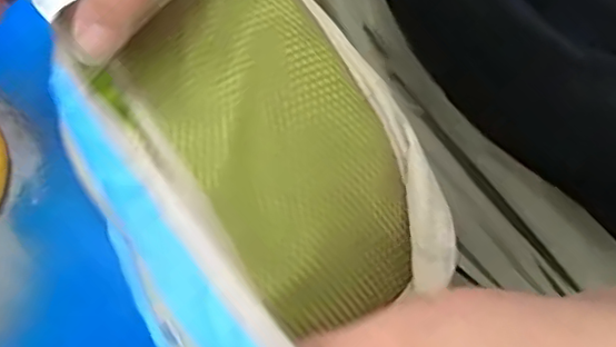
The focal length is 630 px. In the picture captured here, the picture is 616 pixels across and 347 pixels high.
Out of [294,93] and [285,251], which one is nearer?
[285,251]

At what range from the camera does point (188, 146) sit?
0.866 ft

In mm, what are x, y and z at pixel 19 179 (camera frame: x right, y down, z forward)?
(-164, 3, 345)

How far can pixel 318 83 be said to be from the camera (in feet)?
0.962

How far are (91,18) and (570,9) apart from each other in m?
0.205

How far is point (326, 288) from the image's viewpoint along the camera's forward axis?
262 mm

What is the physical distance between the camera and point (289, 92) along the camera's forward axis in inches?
11.28

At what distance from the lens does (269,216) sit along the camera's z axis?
263 millimetres

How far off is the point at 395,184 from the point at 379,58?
14.4 centimetres

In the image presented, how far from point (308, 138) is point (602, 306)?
132 mm

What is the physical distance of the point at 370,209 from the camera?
28.4cm

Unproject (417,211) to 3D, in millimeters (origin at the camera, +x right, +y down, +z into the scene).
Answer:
(50, 18, 292)

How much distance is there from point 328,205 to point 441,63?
0.522 ft

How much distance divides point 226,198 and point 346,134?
66mm

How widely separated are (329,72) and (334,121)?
2.5 cm

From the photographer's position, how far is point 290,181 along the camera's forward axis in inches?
10.69

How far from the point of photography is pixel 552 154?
0.359 meters

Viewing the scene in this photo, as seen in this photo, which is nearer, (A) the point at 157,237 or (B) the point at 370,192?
(A) the point at 157,237

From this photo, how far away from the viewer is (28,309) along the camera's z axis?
1.067 ft

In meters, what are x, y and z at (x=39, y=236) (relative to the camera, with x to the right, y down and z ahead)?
(-0.148, 0.034, 0.335)
